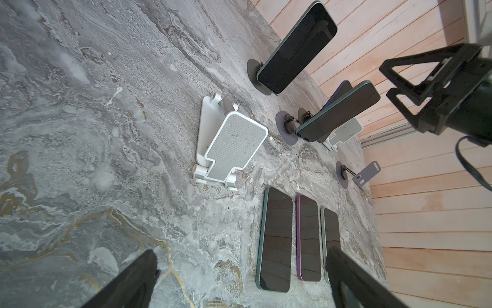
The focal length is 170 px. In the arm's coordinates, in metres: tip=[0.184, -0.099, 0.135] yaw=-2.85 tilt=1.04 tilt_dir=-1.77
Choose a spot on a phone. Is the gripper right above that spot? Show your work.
Phone: pixel (313, 31)
Going straight down, the gripper lands at: (164, 249)
Gap right in the picture ~ 0.153 m
Gap up in the picture ~ 0.313 m
Picture right, in the arm's axes = (cos(yaw), sin(yaw)) = (cos(-2.85), sin(-2.85)) = (-0.958, -0.287)
Picture up, in the arm's axes = (-sin(yaw), cos(yaw)) = (0.287, -0.958)
Move = gap right * picture right + gap up * picture up = 0.153 * (-0.958, -0.287) + 0.313 * (0.287, -0.958) = (-0.057, -0.344) m
Goal = tip + move = (0.184, -0.099) + (-0.057, -0.344) = (0.127, -0.443) m
Distance to move = sqrt((-0.057)**2 + (-0.344)**2) = 0.349 m
Lined up (within 0.02 m)? 0.349 >= 0.02, so no
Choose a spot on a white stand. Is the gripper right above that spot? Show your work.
White stand: pixel (231, 136)
Going straight down, the gripper lands at: (164, 249)
Gap right in the picture ~ 0.040 m
Gap up in the picture ~ 0.115 m
Picture right, in the arm's axes = (cos(yaw), sin(yaw)) = (cos(-2.85), sin(-2.85)) = (-0.958, -0.287)
Picture up, in the arm's axes = (-sin(yaw), cos(yaw)) = (0.287, -0.958)
Move = gap right * picture right + gap up * picture up = 0.040 * (-0.958, -0.287) + 0.115 * (0.287, -0.958) = (-0.005, -0.122) m
Goal = tip + move = (0.184, -0.099) + (-0.005, -0.122) = (0.179, -0.221) m
Distance to move = sqrt((-0.005)**2 + (-0.122)**2) = 0.122 m
Lined up (within 0.02 m)? 0.122 >= 0.02, so no
